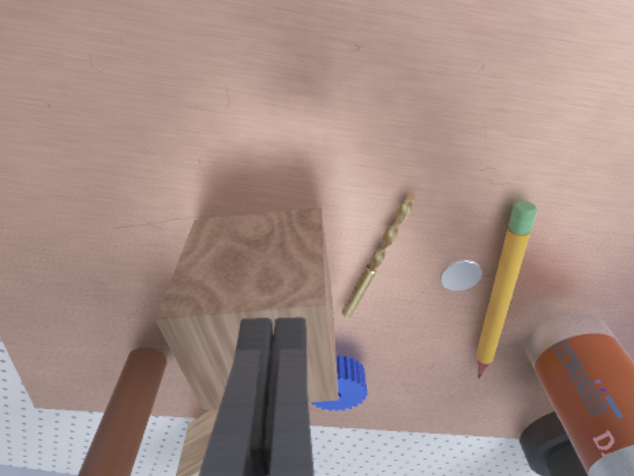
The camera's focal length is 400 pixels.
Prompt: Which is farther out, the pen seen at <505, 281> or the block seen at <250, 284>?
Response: My answer is the pen.

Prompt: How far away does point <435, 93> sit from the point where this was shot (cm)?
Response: About 15.9 cm from the camera.

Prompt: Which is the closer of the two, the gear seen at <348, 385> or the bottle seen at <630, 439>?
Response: The closer one is the bottle.

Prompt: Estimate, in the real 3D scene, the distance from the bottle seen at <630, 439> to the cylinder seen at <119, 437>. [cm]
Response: The distance is about 24.9 cm.

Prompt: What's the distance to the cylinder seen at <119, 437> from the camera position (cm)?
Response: 21.2 cm, roughly.

